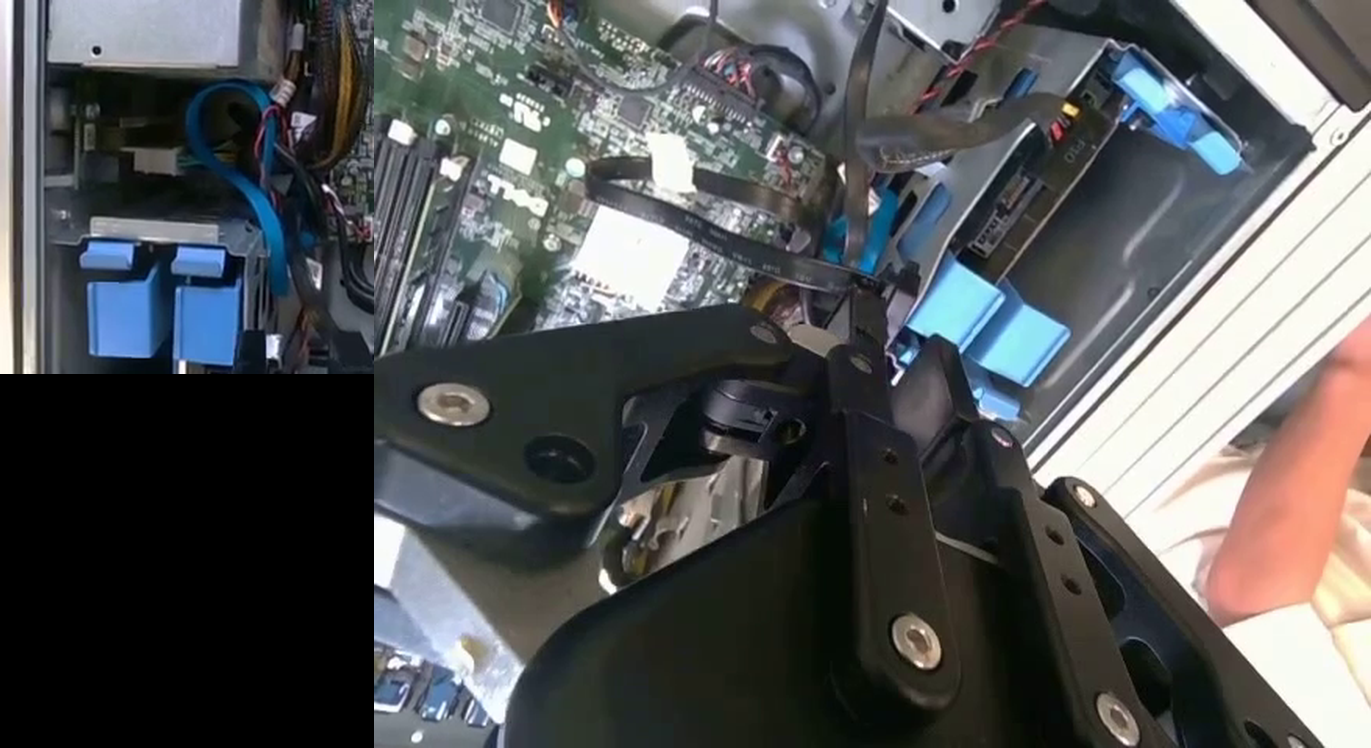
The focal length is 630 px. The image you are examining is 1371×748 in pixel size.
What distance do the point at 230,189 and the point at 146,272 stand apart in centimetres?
6.4

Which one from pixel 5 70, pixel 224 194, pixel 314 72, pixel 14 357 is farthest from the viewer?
pixel 5 70

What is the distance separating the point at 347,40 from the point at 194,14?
0.079 m

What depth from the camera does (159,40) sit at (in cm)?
19.3

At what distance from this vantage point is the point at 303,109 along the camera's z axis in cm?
31.0

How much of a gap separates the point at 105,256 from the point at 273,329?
0.322 ft

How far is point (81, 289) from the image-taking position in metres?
0.252

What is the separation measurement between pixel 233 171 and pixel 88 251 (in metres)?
0.077

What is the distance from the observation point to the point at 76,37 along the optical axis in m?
0.199

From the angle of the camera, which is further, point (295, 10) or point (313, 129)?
point (295, 10)

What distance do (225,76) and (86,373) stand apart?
0.132 meters

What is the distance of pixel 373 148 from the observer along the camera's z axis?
318 mm

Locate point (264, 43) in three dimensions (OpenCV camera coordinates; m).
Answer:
(0.030, -0.056, 0.241)

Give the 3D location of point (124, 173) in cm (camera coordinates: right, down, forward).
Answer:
(-2.3, -0.5, 23.4)

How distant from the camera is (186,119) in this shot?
28.9 centimetres

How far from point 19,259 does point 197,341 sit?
0.064 metres

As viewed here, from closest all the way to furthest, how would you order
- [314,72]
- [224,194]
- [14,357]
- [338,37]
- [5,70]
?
[14,357], [338,37], [224,194], [314,72], [5,70]

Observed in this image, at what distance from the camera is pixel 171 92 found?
0.283 m

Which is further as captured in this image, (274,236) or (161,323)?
(274,236)

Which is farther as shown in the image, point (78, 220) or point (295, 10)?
point (295, 10)

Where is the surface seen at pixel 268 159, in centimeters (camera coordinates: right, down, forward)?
(3.3, -1.1, 24.9)

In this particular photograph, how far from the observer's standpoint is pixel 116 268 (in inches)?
8.26

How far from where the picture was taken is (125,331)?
0.217 m
